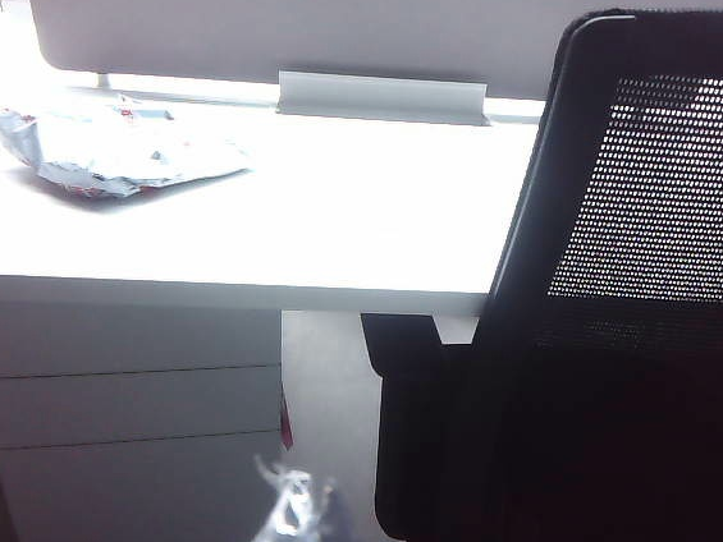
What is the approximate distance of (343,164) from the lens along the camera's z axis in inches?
31.07

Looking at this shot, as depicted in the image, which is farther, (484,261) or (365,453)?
(365,453)

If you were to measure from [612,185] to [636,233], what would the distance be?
47mm

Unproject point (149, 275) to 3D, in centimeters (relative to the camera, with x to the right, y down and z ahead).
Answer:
(-17.6, 0.4, 48.5)

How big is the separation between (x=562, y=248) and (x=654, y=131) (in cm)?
9.6

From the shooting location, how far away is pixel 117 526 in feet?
3.236

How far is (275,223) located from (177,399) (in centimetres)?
39.9

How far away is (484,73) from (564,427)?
762mm

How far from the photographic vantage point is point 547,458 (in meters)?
0.555

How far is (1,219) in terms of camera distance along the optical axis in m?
0.561

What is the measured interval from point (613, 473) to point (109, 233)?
53.2 cm

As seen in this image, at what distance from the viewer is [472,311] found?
49.3 centimetres

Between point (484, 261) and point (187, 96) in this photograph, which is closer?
point (484, 261)

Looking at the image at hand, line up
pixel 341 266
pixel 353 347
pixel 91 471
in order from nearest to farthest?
pixel 341 266 < pixel 91 471 < pixel 353 347

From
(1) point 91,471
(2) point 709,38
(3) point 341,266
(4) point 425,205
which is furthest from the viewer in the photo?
(1) point 91,471

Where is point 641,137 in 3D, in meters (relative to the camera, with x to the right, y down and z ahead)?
(0.174, -0.083, 0.360)

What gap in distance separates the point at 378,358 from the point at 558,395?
0.176 metres

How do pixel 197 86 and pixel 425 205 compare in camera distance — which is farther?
pixel 197 86

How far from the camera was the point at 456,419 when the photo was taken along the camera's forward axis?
0.544m

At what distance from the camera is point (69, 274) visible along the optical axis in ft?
1.573

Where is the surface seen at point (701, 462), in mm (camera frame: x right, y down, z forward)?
(324, 182, 551)

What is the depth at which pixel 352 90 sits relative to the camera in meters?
1.067

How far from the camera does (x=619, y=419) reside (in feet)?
1.719
